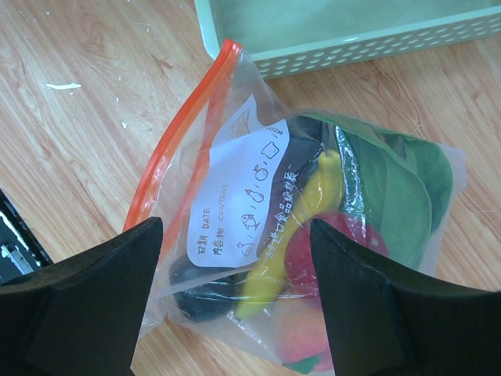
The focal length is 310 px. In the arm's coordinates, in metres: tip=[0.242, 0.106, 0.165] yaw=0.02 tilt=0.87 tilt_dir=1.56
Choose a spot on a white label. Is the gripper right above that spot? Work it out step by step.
White label: at (230, 207)
Spot straight below the gripper: (236, 216)
Gap right in the picture ≈ -0.004 m
Gap up in the picture ≈ 0.006 m
Picture right, in the arm's axes = (cos(yaw), sin(yaw)) = (cos(0.02), sin(0.02)) = (1.000, 0.020)
Picture up, in the arm's axes = (-sin(yaw), cos(yaw)) = (-0.020, 1.000)
Move = gap right · picture right + gap up · picture up = -0.004 · (1.000, 0.020) + 0.006 · (-0.020, 1.000) = (-0.004, 0.006) m
New position = tip + move = (0.242, 0.106) + (-0.004, 0.006) = (0.238, 0.112) m
Distance to move = √((-0.004)² + 0.006²) = 0.007 m
Lined up (within 0.02 m)? 0.007 < 0.02, so yes
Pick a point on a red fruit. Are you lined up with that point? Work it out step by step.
Red fruit: at (300, 268)
Spot straight below the gripper: (236, 216)
Gap right in the picture ≈ 0.044 m
Gap up in the picture ≈ -0.038 m
Picture right, in the arm's axes = (cos(yaw), sin(yaw)) = (cos(0.02), sin(0.02)) = (1.000, 0.020)
Picture up, in the arm's axes = (-sin(yaw), cos(yaw)) = (-0.020, 1.000)
Move = gap right · picture right + gap up · picture up = 0.044 · (1.000, 0.020) + (-0.038) · (-0.020, 1.000) = (0.045, -0.037) m
New position = tip + move = (0.242, 0.106) + (0.045, -0.037) = (0.287, 0.069) m
Distance to move = √(0.045² + (-0.037)²) = 0.058 m
Lined up (within 0.02 m)? 0.058 ≥ 0.02, so no
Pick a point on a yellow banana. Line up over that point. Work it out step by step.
Yellow banana: at (322, 192)
Spot straight below the gripper: (236, 216)
Gap right in the picture ≈ 0.060 m
Gap up in the picture ≈ 0.015 m
Picture right, in the arm's axes = (cos(yaw), sin(yaw)) = (cos(0.02), sin(0.02)) = (1.000, 0.020)
Picture up, in the arm's axes = (-sin(yaw), cos(yaw)) = (-0.020, 1.000)
Move = gap right · picture right + gap up · picture up = 0.060 · (1.000, 0.020) + 0.015 · (-0.020, 1.000) = (0.060, 0.016) m
New position = tip + move = (0.242, 0.106) + (0.060, 0.016) = (0.302, 0.122) m
Distance to move = √(0.060² + 0.016²) = 0.062 m
Already lined up (within 0.02 m)? 0.062 ≥ 0.02, so no
